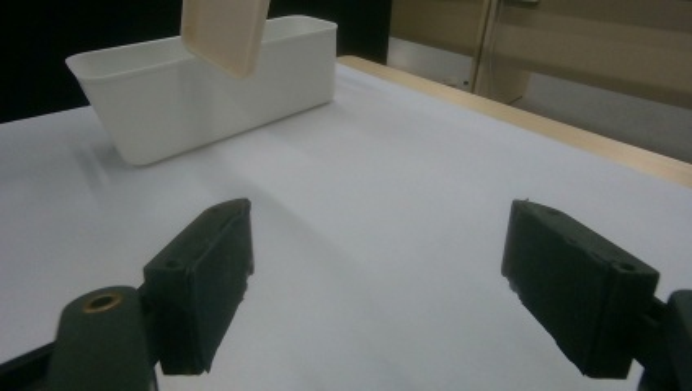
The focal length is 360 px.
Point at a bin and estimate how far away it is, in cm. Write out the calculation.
Pixel: (203, 90)
Edges: (94, 112), (334, 69)
Size in pixels = √((334 − 94)² + (112 − 69)²) = 244 px
Physical size ≈ 25.6 cm
Distance = focal length × physical size / size in pixels = 360 × 25.6 / 244 = 37.8 cm
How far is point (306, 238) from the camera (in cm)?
26.9
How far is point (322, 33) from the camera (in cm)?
40.6
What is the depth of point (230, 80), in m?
0.363
